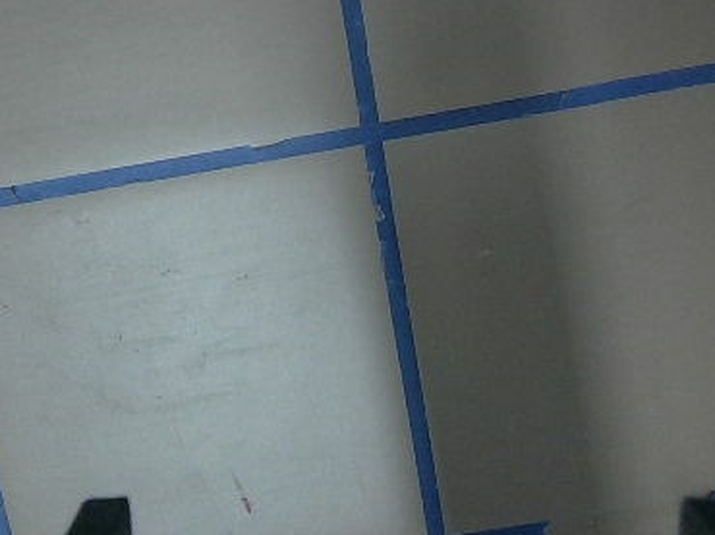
Question: Depth to the point at x=10, y=360, please.
Answer: About 487 millimeters

Question: How far away does the point at x=387, y=441 sit from the point where this was shot?
Answer: About 508 millimeters

Question: the depth at the point at x=33, y=518?
Answer: About 512 millimeters

